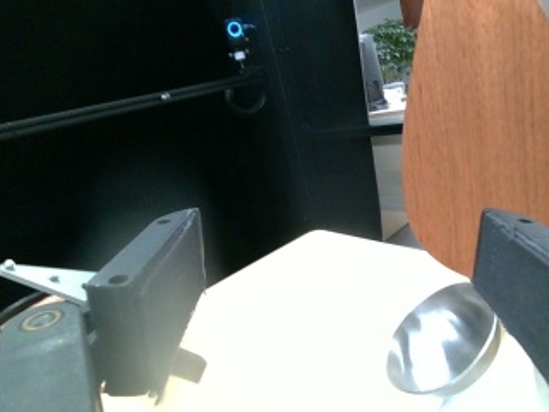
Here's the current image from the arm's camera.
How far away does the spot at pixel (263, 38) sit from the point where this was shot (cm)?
151.5 cm.
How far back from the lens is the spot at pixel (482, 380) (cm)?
18.1 cm.
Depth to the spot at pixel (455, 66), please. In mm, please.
125 mm.
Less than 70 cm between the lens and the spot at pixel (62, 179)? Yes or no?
No.
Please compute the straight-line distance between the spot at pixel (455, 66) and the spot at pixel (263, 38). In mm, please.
1530 mm.
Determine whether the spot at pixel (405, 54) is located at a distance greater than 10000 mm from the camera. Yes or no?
No.
